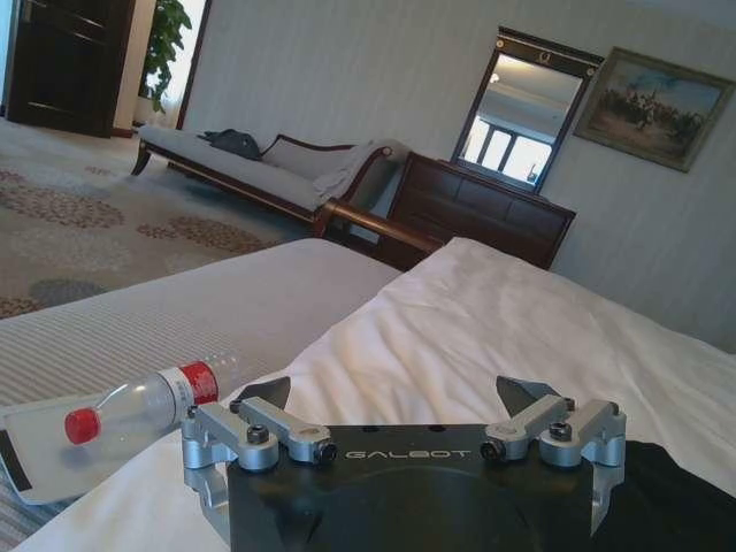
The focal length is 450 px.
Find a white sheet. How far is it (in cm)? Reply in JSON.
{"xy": [418, 357], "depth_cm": 51.0}
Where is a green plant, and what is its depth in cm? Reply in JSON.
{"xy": [156, 62], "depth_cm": 462.1}
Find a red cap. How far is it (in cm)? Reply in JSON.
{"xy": [83, 422], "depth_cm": 42.9}
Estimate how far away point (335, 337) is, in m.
0.522
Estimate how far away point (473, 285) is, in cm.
97.7
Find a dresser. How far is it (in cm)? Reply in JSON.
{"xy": [443, 200], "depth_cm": 298.9}
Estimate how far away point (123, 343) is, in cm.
64.7
